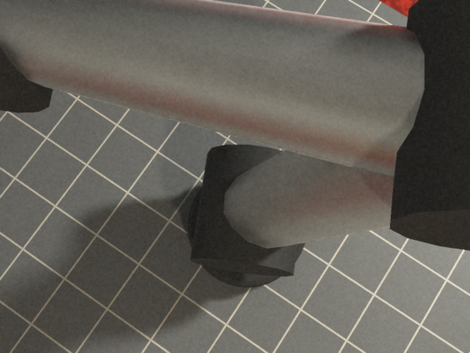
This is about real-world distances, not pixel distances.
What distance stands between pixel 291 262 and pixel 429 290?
194 mm

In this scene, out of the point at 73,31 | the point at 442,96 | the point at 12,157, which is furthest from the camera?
the point at 12,157

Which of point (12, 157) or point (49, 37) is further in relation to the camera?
point (12, 157)

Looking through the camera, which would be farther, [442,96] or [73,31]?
[73,31]

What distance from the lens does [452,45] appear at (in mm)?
251

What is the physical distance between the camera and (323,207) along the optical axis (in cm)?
37.0

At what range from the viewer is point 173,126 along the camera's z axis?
682 millimetres

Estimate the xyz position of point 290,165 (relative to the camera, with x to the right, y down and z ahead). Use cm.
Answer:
(3.7, -0.7, 40.2)

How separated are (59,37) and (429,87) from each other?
0.218 m

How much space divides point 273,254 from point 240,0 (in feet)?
1.128

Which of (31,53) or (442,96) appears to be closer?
(442,96)

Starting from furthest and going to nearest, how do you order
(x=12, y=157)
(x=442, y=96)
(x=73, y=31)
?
(x=12, y=157)
(x=73, y=31)
(x=442, y=96)

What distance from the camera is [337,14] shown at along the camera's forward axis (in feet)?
2.353

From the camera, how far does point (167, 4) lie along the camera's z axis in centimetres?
33.7

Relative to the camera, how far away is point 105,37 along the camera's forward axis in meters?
0.343

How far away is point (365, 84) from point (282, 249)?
271 millimetres

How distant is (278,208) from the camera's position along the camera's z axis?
0.422 meters

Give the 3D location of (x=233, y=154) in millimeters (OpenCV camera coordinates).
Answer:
(-1, -19, 532)

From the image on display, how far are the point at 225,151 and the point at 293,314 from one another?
0.203 metres

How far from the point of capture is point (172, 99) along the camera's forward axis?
0.330 meters

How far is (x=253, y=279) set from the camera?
60.7 centimetres

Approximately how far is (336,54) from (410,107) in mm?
43

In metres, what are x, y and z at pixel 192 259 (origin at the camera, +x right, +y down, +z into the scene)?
(-0.037, 0.073, 0.537)
